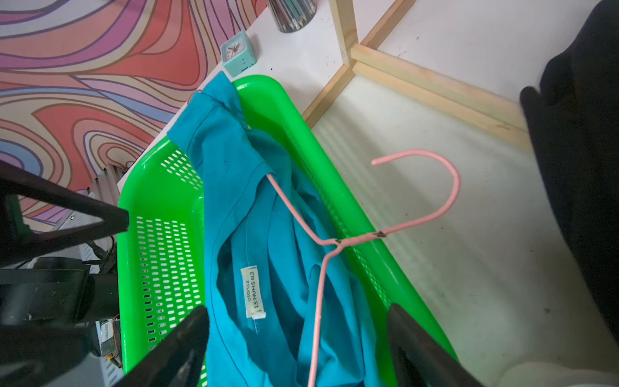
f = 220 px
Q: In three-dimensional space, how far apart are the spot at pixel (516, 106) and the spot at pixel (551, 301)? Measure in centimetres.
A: 16.4
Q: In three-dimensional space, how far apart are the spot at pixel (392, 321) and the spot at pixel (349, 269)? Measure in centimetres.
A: 13.8
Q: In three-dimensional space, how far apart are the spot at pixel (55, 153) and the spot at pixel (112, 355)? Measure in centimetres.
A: 38.7
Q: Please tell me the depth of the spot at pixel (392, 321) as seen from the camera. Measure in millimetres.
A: 87
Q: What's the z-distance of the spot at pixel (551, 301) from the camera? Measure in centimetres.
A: 18.7
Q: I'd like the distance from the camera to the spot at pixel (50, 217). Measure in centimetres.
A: 49.2
